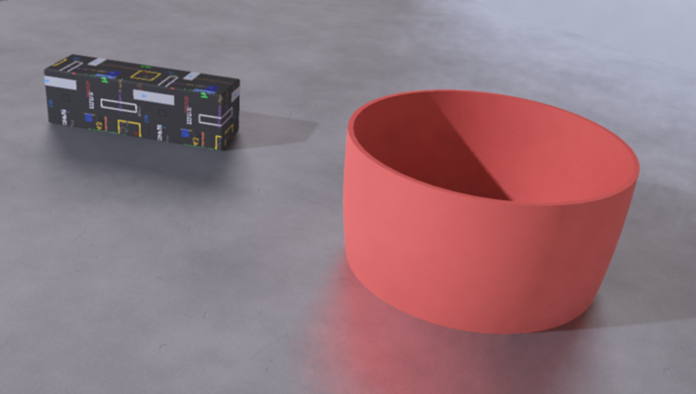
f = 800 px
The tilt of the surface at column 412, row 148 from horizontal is 87 deg.
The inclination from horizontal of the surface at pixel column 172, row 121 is 90 deg.
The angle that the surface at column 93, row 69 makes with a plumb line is 90 deg.
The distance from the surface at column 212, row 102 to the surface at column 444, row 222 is 193 mm.
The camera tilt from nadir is 63 deg.
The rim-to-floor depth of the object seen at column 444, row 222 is 55 mm.
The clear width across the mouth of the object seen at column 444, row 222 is 119 mm.
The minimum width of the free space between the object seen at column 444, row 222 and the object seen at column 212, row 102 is 102 mm.
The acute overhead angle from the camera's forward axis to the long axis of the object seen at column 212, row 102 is 81 deg.
